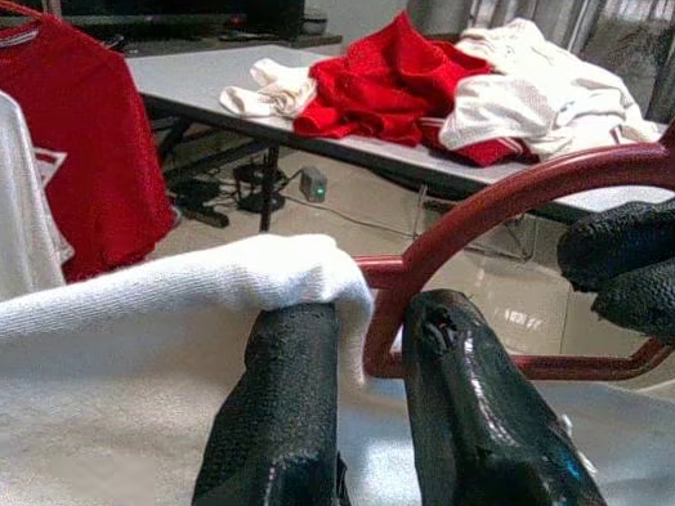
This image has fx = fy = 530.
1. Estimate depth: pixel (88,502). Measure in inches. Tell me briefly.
In camera coordinates, pixel (88,502) has a depth of 4.6 in.
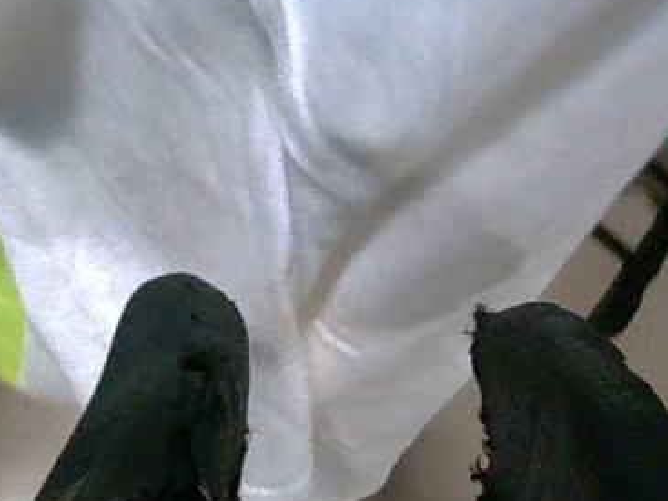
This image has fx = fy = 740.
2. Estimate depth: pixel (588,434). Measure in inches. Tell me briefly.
In camera coordinates, pixel (588,434) has a depth of 2.8 in.
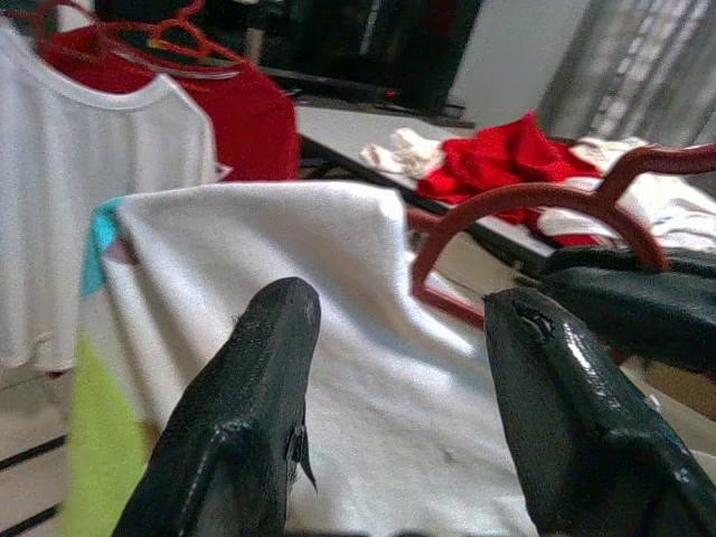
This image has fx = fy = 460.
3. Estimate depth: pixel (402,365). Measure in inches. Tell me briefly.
In camera coordinates, pixel (402,365) has a depth of 6.3 in.
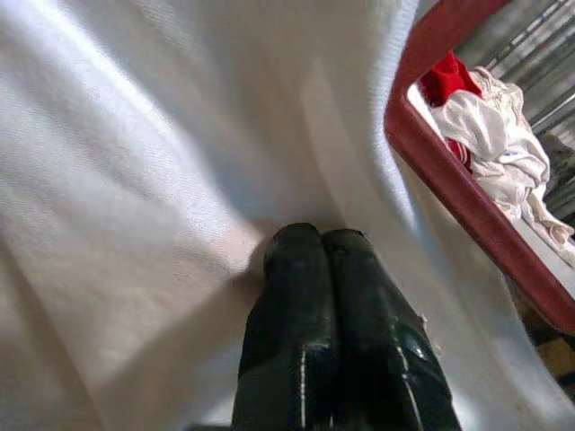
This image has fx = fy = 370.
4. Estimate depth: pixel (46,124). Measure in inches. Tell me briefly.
In camera coordinates, pixel (46,124) has a depth of 2.8 in.
